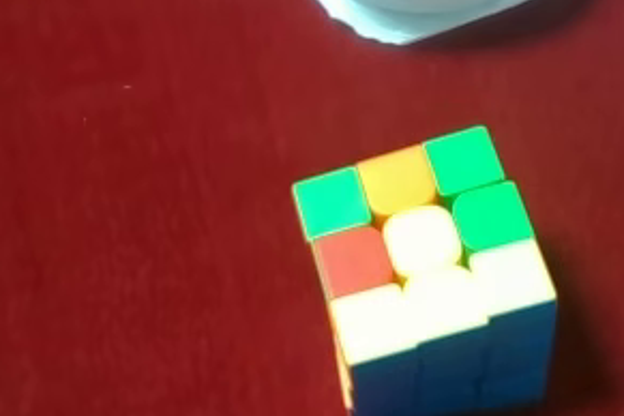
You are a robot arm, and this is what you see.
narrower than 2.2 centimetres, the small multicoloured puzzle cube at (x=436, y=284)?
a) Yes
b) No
b

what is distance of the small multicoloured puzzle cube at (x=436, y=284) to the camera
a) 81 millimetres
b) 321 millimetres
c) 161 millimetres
b

